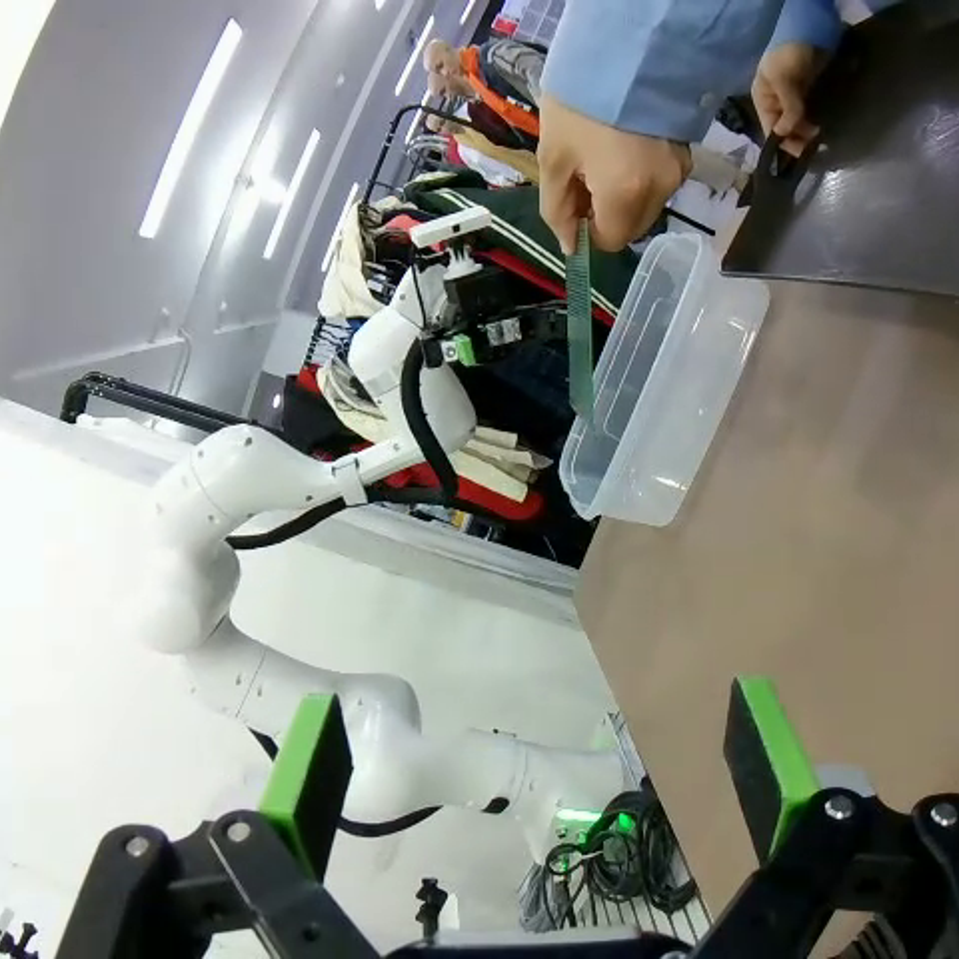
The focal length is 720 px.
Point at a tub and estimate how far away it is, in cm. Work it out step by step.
Position in the image: (664, 382)
Opposite edges: (607, 516), (718, 251)
Apparent span = √((718 - 607)² + (516 - 251)²) = 287 px
Actual span ≈ 29.6 cm
Depth = focal length · actual span / apparent span = 720 · 29.6 / 287 = 74.3 cm
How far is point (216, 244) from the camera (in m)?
3.998
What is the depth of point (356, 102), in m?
5.675
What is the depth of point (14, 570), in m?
1.846
